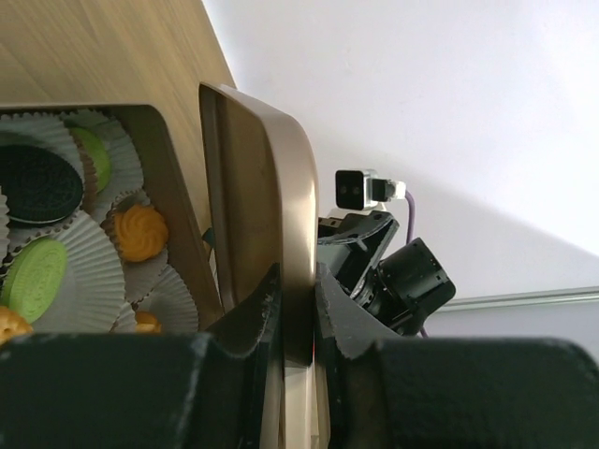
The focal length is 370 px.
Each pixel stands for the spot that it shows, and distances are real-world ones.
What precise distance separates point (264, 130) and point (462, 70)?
1.890ft

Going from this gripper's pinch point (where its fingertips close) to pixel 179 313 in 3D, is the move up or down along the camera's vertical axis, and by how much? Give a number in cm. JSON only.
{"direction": "down", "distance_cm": 5.3}

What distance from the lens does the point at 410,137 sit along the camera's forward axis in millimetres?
671

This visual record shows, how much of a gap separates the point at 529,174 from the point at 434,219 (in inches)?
8.03

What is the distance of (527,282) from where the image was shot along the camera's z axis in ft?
3.25

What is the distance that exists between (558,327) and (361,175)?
847mm

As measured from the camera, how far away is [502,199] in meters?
0.77

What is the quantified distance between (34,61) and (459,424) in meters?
0.29

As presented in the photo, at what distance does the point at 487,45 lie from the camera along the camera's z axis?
546mm

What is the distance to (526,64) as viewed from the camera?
561 mm

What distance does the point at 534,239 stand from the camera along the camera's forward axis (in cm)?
86.0

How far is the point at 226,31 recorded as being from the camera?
0.54 meters

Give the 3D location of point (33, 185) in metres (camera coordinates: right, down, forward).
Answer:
(-0.134, -0.021, 0.180)

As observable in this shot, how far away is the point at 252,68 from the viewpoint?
58.4cm

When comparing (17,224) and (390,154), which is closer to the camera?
(17,224)

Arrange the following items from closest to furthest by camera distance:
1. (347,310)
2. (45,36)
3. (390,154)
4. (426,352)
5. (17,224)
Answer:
(426,352) → (347,310) → (17,224) → (45,36) → (390,154)

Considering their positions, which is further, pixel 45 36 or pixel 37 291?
pixel 45 36

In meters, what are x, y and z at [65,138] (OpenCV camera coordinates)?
(-0.132, -0.049, 0.201)

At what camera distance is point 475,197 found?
0.77 meters

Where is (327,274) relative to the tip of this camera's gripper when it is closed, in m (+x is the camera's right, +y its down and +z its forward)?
(0.011, -0.001, -0.019)

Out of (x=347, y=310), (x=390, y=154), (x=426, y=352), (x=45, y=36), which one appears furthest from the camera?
(x=390, y=154)

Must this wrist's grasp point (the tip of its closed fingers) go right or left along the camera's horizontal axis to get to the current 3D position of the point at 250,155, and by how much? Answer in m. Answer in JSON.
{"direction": "left", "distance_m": 0.025}

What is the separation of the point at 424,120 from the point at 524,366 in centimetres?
67.2

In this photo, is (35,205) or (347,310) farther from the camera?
(35,205)

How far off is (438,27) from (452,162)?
0.26 m

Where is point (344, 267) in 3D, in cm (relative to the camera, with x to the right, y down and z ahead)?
(3.4, 3.3, 29.8)

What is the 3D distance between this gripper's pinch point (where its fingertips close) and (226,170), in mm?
126
